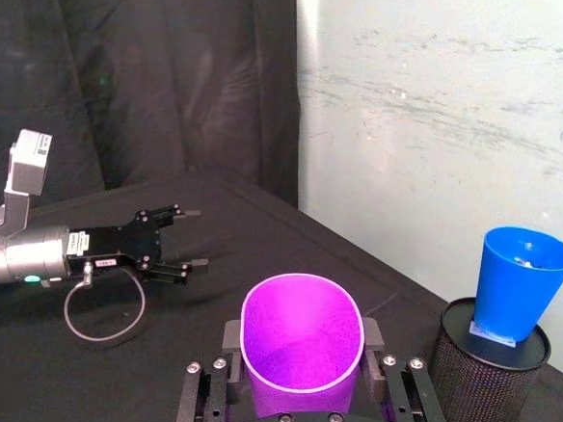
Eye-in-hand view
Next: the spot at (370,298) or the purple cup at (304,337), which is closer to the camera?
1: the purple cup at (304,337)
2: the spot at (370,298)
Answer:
1: the purple cup at (304,337)
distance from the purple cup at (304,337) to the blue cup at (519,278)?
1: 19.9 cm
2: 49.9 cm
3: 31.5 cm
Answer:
1: 19.9 cm
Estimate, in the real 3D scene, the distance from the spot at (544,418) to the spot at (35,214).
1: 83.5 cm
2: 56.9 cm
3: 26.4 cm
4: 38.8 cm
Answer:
1: 83.5 cm
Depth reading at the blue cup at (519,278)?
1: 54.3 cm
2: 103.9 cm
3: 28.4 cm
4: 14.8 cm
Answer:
3: 28.4 cm
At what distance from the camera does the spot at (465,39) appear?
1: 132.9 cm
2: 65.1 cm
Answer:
2: 65.1 cm
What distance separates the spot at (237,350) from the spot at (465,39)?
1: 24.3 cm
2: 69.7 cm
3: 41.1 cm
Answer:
2: 69.7 cm
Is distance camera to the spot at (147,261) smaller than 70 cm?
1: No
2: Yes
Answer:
2: Yes
